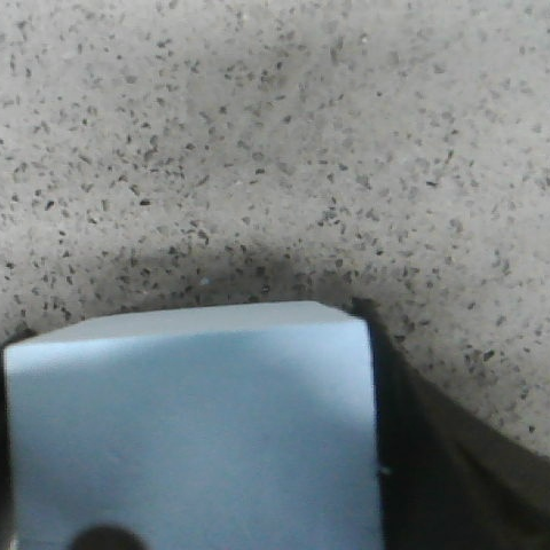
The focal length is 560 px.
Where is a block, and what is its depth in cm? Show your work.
Position in the image: (196, 435)
Edge pixels: (9, 441), (376, 424)
Size in the image = √((376 - 9)² + (441 - 424)²) = 367 px
Physical size ≈ 5.8 cm
Distance = focal length · physical size / size in the image = 560 · 5.8 / 367 = 8.9 cm
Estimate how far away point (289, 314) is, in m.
0.108
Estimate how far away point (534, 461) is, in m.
0.073
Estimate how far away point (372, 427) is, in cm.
8.8
